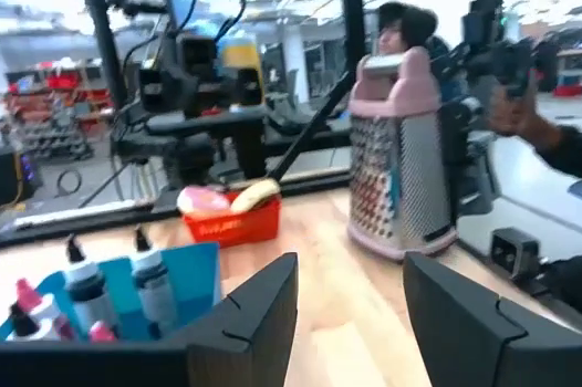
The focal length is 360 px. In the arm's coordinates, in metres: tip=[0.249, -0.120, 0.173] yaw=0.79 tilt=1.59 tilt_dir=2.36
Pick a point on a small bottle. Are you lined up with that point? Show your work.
Small bottle: at (38, 304)
Spot straight below the gripper: below the image
Gap right in the image ≈ -0.234 m
Gap up in the image ≈ 0.130 m
Image right, in the arm's axes = (cos(yaw), sin(yaw)) = (cos(0.79), sin(0.79)) = (0.704, 0.710)
Image up, in the arm's axes = (-sin(yaw), cos(yaw)) = (-0.710, 0.704)
Move = gap right × image right + gap up × image up = -0.234 × (0.704, 0.710) + 0.130 × (-0.710, 0.704) = (-0.257, -0.075) m
New position = tip + move = (0.249, -0.120) + (-0.257, -0.075) = (-0.008, -0.195) m
Distance to move = √((-0.257)² + (-0.075)²) = 0.268 m
Lined up (within 0.02 m)? 0.268 ≥ 0.02, so no
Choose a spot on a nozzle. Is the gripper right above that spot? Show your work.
Nozzle: at (142, 239)
Spot straight below the gripper: below the image
Gap right in the image ≈ -0.193 m
Gap up in the image ≈ 0.218 m
Image right, in the arm's axes = (cos(yaw), sin(yaw)) = (cos(0.79), sin(0.79)) = (0.704, 0.710)
Image up, in the arm's axes = (-sin(yaw), cos(yaw)) = (-0.710, 0.704)
Move = gap right × image right + gap up × image up = -0.193 × (0.704, 0.710) + 0.218 × (-0.710, 0.704) = (-0.291, 0.016) m
New position = tip + move = (0.249, -0.120) + (-0.291, 0.016) = (-0.042, -0.104) m
Distance to move = √((-0.291)² + 0.016²) = 0.291 m
Lined up (within 0.02 m)? 0.291 ≥ 0.02, so no
